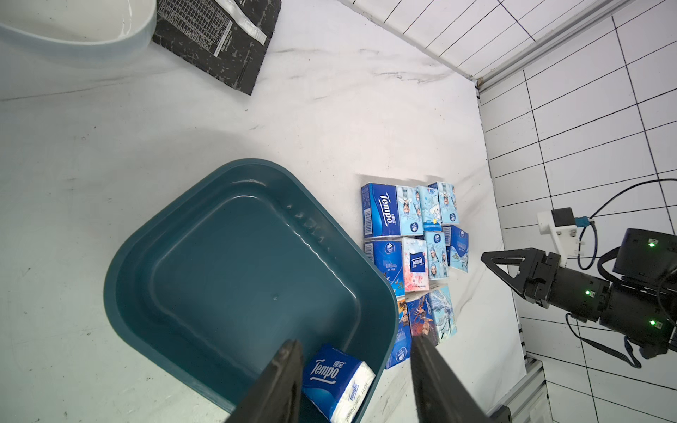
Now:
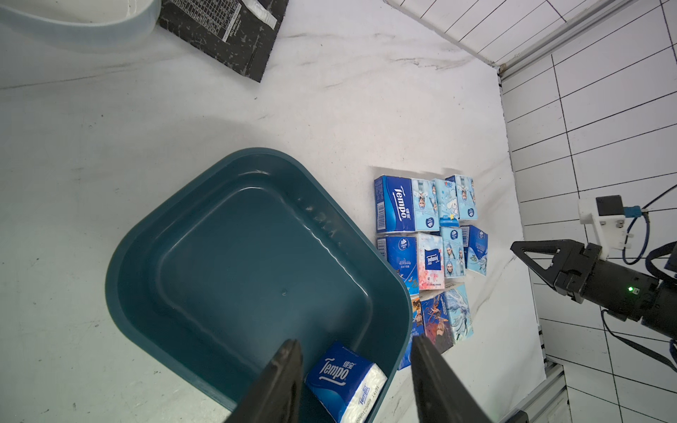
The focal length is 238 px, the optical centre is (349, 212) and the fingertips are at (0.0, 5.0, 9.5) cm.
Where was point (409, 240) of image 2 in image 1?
[395, 244]
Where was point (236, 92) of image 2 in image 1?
[228, 104]
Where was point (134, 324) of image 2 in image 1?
[133, 330]
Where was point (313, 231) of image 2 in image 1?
[303, 236]
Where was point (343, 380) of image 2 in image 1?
[334, 378]
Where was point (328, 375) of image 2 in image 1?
[319, 375]
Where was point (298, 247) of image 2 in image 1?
[288, 253]
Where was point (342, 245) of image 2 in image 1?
[331, 250]
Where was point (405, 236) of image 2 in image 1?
[391, 240]
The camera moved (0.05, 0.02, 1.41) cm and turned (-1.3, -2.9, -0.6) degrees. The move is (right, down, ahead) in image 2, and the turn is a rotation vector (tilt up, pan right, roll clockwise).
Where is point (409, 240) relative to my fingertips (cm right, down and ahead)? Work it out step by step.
Same point in image 1: (395, 244)
Lens distortion: small
With the camera's turn undone = (395, 244) rotated by (1.3, 2.9, 0.6) degrees = (407, 239)
Disparity in x = 407 - 409 = -2 px, too small to triangulate
Depth by eye ~ 32.5 cm
Right of the camera = (x - centre x) * depth / focal length = (409 - 349) * 32.5 / 238 = 8.2 cm
Down from the camera = (y - centre y) * depth / focal length = (240 - 212) * 32.5 / 238 = 3.8 cm
From the fingertips = (right, down, depth) - fingertips = (8.2, 3.8, 32.5) - (0.0, 5.0, 9.5) = (8.2, -1.2, 23.0) cm
Would the fingertips close on that exact spot? no
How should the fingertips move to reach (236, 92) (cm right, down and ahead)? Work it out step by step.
Same point in image 1: (228, 104)
Lens distortion: small
With the camera's turn undone = (228, 104) rotated by (1.3, 2.9, 0.6) degrees = (243, 99)
Disparity in x = 243 - 236 = 7 px, too small to triangulate
Depth by eye ~ 25.8 cm
Right of the camera ~ -12.3 cm
Down from the camera ~ -12.1 cm
From the fingertips = (right, down, depth) - fingertips = (-12.3, -12.1, 25.8) - (0.0, 5.0, 9.5) = (-12.3, -17.1, 16.3) cm
Would the fingertips close on that exact spot? no
